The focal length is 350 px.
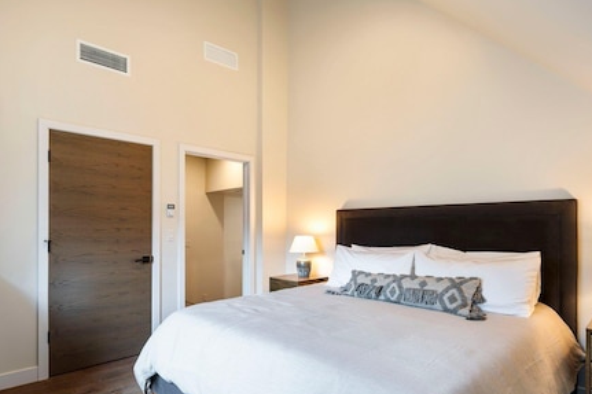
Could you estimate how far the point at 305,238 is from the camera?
386 centimetres

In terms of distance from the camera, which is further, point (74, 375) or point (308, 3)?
point (308, 3)

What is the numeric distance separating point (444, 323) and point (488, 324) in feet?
0.78

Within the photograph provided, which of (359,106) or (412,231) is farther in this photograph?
(359,106)

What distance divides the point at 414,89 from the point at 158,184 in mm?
2579

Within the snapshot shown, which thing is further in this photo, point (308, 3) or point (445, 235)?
point (308, 3)

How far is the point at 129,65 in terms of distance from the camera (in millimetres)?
3253

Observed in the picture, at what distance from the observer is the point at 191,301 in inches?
194

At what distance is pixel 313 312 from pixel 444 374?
3.16 ft

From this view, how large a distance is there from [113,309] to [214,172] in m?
2.68

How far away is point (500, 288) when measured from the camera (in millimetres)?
2227

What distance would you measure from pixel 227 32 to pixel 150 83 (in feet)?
3.93

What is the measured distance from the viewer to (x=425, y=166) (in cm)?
319

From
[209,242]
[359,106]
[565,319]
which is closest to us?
[565,319]

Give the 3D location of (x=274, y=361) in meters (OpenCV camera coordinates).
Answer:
(-0.10, 0.71, 1.43)

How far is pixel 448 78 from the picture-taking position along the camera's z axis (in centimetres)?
311

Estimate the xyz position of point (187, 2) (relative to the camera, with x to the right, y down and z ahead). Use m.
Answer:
(-1.13, -2.00, 3.72)

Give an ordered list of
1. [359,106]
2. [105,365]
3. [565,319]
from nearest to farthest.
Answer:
[565,319] < [105,365] < [359,106]

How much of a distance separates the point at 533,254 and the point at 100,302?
11.2 ft

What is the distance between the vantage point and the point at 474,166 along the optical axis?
2.91 meters

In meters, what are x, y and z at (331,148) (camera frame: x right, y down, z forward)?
(0.40, -0.53, 4.00)

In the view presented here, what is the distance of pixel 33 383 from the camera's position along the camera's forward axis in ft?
8.12

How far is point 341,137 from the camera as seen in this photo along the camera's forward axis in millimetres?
3913
